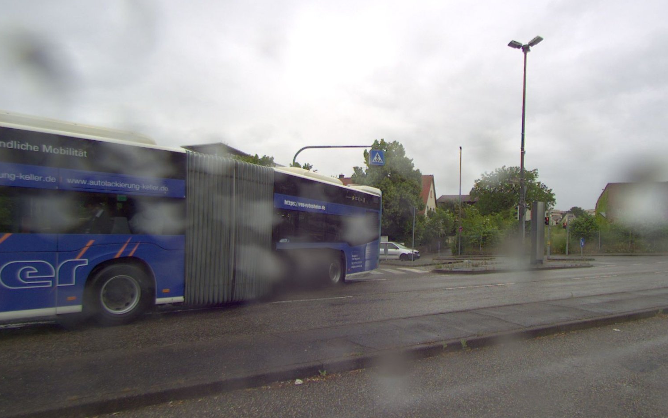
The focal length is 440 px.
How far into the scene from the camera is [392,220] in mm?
44284

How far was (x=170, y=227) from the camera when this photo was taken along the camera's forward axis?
24.8ft

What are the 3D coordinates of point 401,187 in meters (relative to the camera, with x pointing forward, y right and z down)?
(42.34, 6.59, -2.00)

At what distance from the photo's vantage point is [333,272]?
39.7 feet

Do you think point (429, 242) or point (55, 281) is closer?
point (55, 281)

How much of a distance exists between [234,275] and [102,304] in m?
2.31

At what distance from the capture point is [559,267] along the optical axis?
17.8 meters

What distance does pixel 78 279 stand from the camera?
6.51 metres

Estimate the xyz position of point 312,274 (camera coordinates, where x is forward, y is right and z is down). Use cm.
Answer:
(1099, -53, 158)

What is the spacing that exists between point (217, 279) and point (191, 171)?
6.46ft

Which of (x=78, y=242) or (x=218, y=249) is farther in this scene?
(x=218, y=249)

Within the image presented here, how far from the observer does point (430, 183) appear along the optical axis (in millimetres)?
65978

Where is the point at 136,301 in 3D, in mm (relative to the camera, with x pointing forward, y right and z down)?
(7265, -3275, 1482)

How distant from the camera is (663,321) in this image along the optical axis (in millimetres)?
7108

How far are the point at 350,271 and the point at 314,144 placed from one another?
1161 centimetres

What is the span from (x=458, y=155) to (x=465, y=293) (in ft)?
113

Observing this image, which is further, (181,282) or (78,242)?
(181,282)

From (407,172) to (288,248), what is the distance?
120 ft

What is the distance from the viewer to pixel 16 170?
6.07 meters

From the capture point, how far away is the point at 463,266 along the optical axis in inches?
680

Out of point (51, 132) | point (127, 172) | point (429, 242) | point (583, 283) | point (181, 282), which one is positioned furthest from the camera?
point (429, 242)

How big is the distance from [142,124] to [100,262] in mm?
2215

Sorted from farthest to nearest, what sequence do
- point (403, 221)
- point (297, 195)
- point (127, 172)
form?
point (403, 221)
point (297, 195)
point (127, 172)
